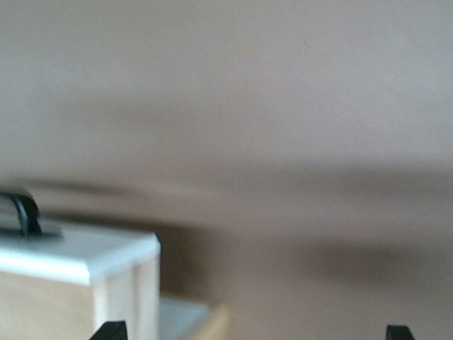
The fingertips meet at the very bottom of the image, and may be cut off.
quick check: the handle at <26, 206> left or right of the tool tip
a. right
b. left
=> b. left
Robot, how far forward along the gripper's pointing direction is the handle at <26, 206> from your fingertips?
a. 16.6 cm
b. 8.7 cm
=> a. 16.6 cm
